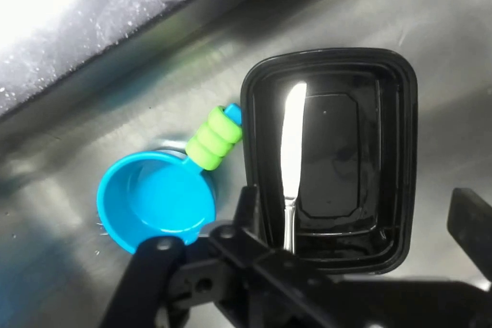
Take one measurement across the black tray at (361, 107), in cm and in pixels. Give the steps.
True span ≈ 15.8 cm
Edges: (245, 161), (416, 159)
Span in the image = sqrt((416 - 245)^2 + (161 - 159)^2) = 171 px
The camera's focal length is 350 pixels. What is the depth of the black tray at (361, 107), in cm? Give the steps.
Distance from the camera = focal length * true span / span in the image = 350 * 15.8 / 171 = 32.3 cm
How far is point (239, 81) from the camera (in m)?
0.34
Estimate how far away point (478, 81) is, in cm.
33.5
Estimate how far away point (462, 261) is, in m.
0.40
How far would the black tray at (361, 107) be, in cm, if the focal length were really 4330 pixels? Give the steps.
Distance from the camera = focal length * true span / span in the image = 4330 * 15.8 / 171 = 400.1 cm
